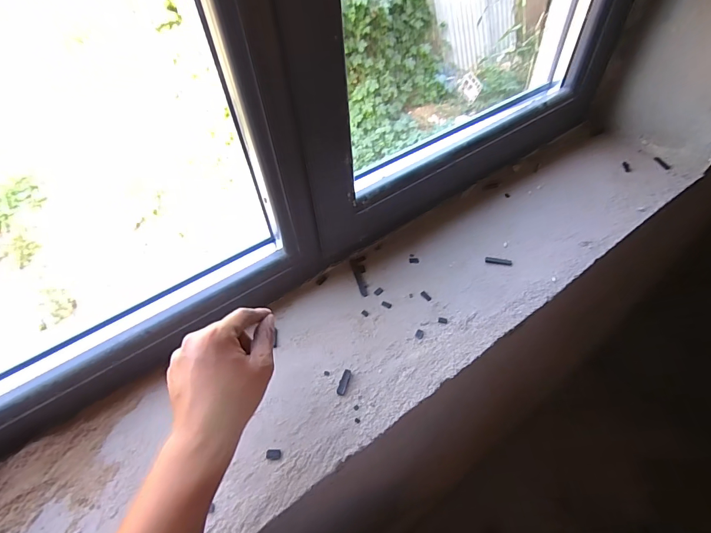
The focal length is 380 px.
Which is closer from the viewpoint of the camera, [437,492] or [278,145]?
[278,145]

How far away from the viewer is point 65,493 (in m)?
0.409

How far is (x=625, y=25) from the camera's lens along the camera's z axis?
0.652m

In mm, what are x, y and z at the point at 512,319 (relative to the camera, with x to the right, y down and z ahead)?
(213, 72, 514)

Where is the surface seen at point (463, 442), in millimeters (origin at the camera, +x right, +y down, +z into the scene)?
(608, 988, 2157)

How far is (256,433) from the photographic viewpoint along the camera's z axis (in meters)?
0.439

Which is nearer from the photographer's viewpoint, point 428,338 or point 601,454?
point 428,338

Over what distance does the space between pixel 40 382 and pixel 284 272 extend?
0.933 ft

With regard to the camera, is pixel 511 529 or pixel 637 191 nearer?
pixel 637 191

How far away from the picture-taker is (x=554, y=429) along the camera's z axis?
2023mm

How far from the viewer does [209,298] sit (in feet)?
1.579

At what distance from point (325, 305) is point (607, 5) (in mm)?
636

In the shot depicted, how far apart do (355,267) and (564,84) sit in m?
0.517

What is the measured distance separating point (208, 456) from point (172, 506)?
3.8cm

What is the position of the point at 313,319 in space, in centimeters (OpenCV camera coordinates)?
(-5.7, 7.3, 52.8)

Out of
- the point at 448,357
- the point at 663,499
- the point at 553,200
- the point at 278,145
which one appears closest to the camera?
the point at 278,145

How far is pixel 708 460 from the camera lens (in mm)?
1677

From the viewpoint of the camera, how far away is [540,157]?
71.6 centimetres

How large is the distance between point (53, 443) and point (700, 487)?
239.3 centimetres

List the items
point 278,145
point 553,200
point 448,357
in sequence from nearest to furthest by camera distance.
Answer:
point 278,145 → point 448,357 → point 553,200

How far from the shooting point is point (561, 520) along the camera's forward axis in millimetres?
1920

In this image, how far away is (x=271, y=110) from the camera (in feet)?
1.202

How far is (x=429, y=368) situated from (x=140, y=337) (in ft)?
1.126
